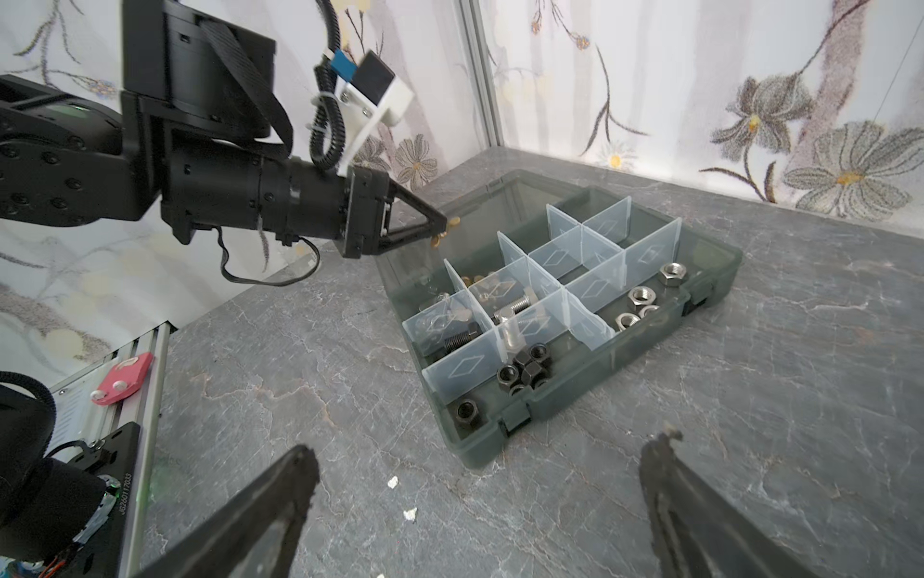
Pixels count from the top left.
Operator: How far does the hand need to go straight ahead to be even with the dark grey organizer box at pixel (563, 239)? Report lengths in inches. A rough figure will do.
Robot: About 11 in.
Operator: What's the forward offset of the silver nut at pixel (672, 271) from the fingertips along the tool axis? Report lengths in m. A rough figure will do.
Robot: About 0.25 m.
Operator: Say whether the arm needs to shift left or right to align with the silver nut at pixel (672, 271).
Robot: Right.
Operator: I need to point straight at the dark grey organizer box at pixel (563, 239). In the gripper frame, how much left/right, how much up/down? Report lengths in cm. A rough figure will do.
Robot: Right: 10 cm, down: 4 cm.
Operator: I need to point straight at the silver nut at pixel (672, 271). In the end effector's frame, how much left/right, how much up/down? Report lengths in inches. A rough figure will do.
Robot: Right: 8 in, down: 2 in.
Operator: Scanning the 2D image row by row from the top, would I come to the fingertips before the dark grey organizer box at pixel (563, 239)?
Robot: No.
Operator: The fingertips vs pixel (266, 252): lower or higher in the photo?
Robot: Lower.
